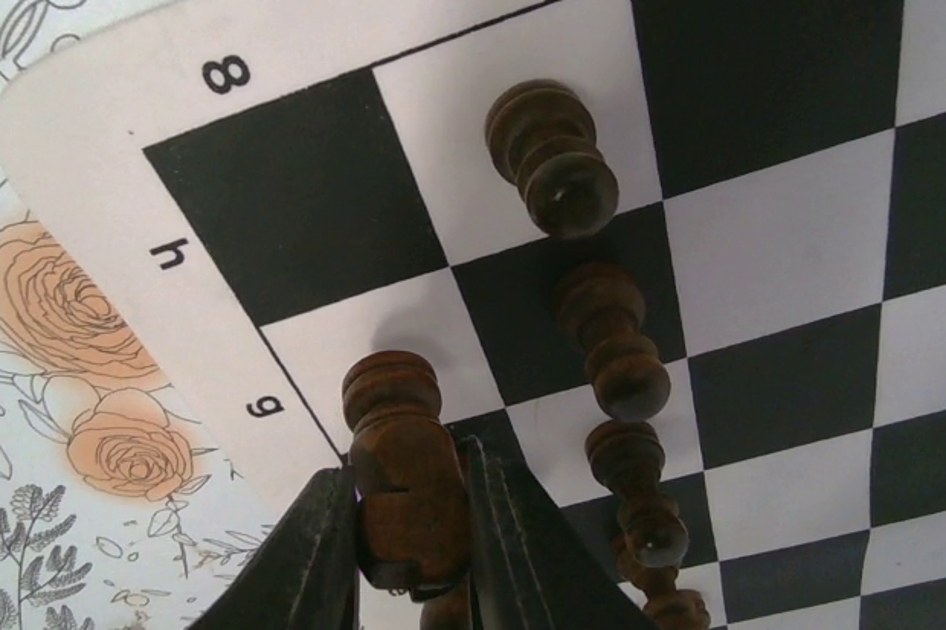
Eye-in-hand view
[INFO] depth to the board at (795, 43): 9 cm.
[INFO] sideways alignment to the board at (795, 43): Right 5 cm.
[INFO] wrist-cam vertical offset from the gripper's centerline to the board at (795, 43): Up 6 cm.
